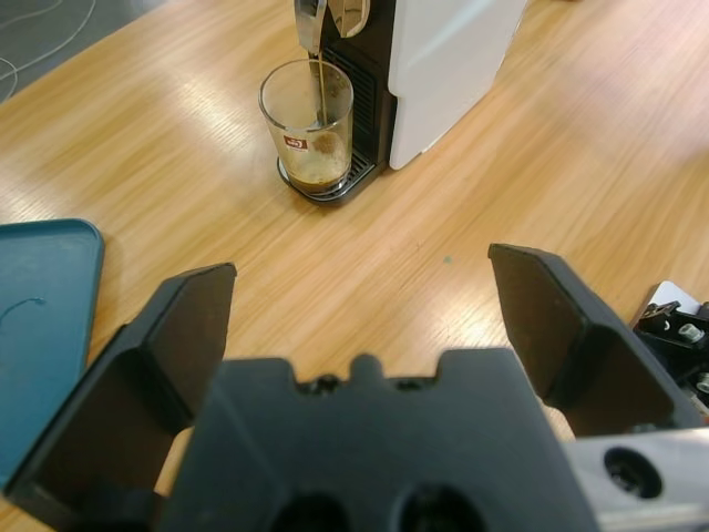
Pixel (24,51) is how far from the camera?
139.3 centimetres.

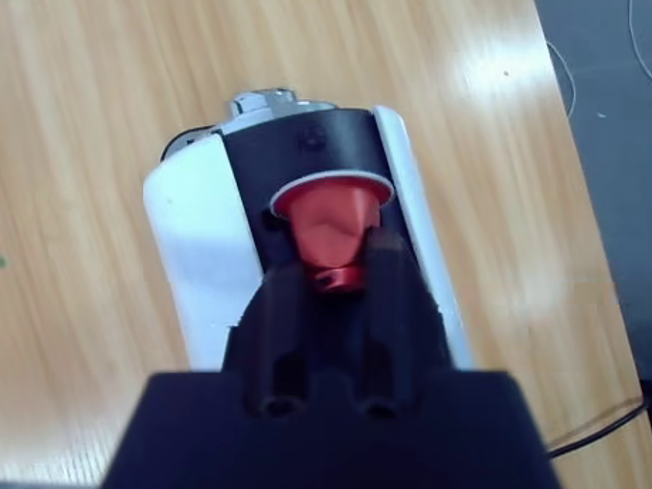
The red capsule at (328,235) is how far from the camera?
10.8 centimetres.

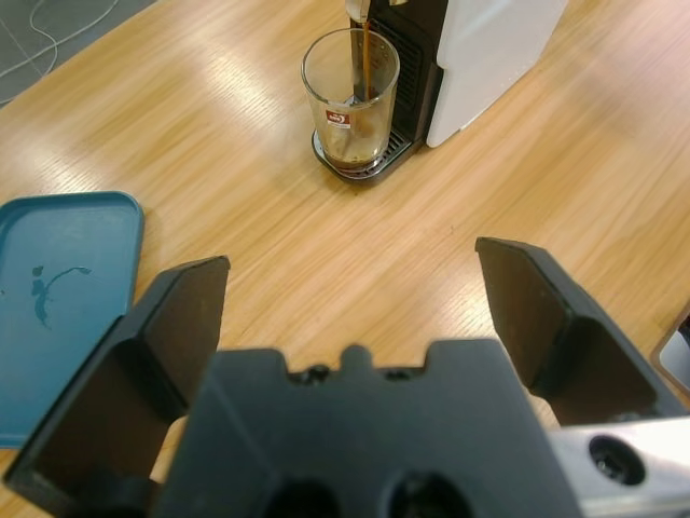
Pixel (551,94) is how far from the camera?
35.2 centimetres.

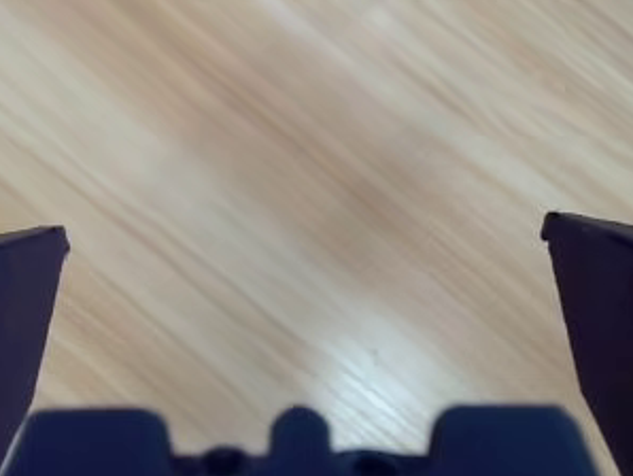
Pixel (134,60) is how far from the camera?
31.7 centimetres.

